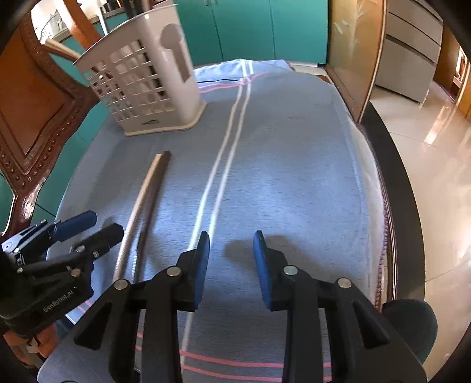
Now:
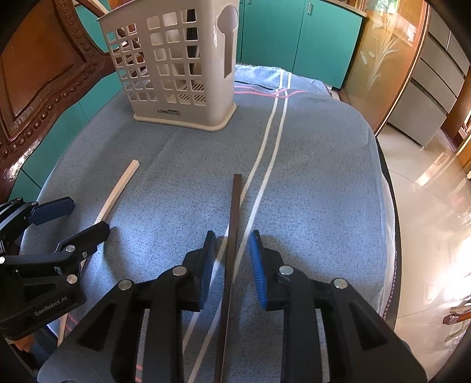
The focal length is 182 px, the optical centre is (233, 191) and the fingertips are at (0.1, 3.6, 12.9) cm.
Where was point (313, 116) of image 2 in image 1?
[272, 91]
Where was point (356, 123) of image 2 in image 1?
[316, 88]
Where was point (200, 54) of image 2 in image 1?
[156, 71]
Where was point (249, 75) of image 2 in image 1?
[216, 72]
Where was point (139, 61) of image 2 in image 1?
[116, 88]
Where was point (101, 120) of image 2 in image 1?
[99, 142]
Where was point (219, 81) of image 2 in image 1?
[179, 87]
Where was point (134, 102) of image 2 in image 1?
[121, 121]
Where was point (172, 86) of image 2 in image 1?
[145, 101]
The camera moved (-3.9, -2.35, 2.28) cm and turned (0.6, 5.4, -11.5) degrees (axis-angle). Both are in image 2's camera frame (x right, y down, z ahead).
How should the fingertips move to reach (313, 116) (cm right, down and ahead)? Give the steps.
Match in image 1: (272, 91)
Lens distortion: too large to triangulate
Depth by eye ≈ 18.4 cm
Right of the camera ≈ 9.4 cm
Down from the camera ≈ -8.8 cm
Offset = (right, down, depth) − fingertips = (9.4, -8.8, 18.4) − (0.1, 3.6, 12.9) = (9.3, -12.4, 5.5) cm
Would closing now pinch that exact spot? no
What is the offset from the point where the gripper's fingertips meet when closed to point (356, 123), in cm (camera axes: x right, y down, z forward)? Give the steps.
Match in image 1: (316, 88)
Lens distortion: too large to triangulate
Depth by eye ≈ 16.9 cm
Right of the camera ≈ 14.7 cm
Down from the camera ≈ -8.1 cm
Offset = (right, down, depth) − fingertips = (14.7, -8.1, 16.9) − (0.1, 3.6, 12.9) = (14.6, -11.7, 4.0) cm
Would closing now pinch that exact spot? no
